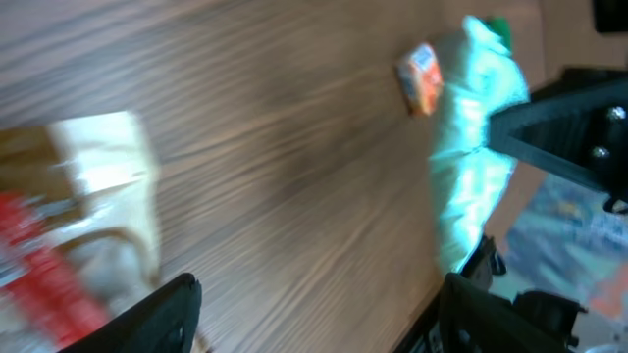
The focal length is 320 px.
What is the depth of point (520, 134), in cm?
17.5
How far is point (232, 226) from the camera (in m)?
0.273
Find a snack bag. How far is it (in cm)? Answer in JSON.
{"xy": [88, 196], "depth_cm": 18.8}
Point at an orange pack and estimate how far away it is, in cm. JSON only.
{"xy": [422, 79], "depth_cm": 39.6}
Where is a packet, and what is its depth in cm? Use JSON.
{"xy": [475, 147], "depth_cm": 17.1}
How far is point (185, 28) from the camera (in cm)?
23.9
